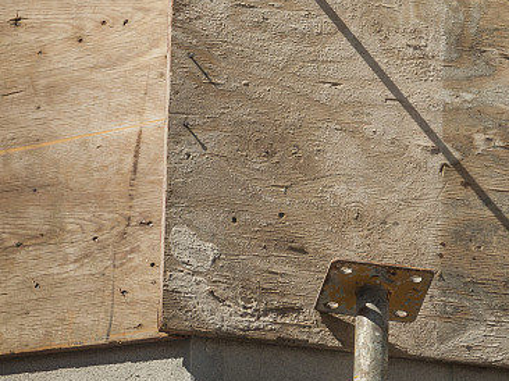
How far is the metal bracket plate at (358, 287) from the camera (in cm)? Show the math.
Endpoints: (321, 286), (424, 299)
True size ≈ 23.0 cm
Size in pixels = sqrt((424 - 321)^2 + (299 - 286)^2) = 104 px
Focal length ≈ 2640 px
Distance from the camera = focal length * true size / size in pixels = 2640 * 23.0 / 104 = 583.8 cm
